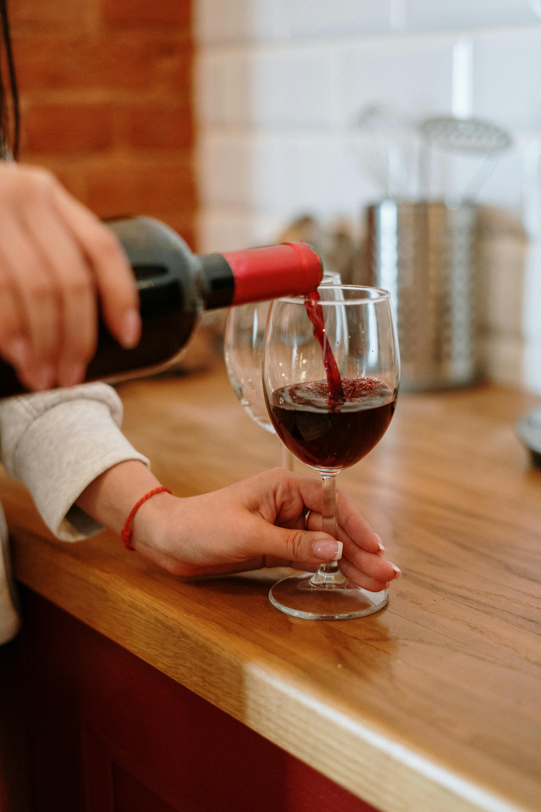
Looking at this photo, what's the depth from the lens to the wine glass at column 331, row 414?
Roughly 0.699m from the viewpoint.
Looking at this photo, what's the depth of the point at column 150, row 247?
Roughly 0.609m from the viewpoint.
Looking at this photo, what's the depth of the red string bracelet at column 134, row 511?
Roughly 0.793m from the viewpoint.
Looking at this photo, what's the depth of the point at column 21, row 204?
Roughly 0.574m from the viewpoint.
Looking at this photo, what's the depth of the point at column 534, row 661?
Roughly 0.677m from the viewpoint.
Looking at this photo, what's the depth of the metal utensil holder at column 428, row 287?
Roughly 1.198m from the viewpoint.
